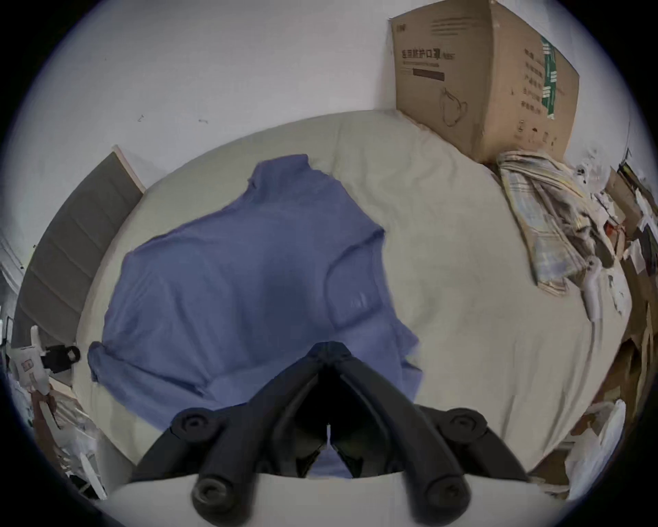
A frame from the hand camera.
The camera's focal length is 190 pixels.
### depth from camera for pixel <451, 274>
The camera is 0.219 meters from pixel <451, 274>.

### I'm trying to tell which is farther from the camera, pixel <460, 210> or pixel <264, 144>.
Probably pixel <264, 144>.

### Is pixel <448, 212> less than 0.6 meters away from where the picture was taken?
Yep.

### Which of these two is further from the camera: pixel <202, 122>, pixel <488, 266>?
Pixel <202, 122>, it's more distant.

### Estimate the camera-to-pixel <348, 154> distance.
0.429 meters, roughly.

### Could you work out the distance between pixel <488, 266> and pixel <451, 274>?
Roughly 0.067 meters in a straight line.

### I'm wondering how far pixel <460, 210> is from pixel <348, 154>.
It's about 0.291 meters.

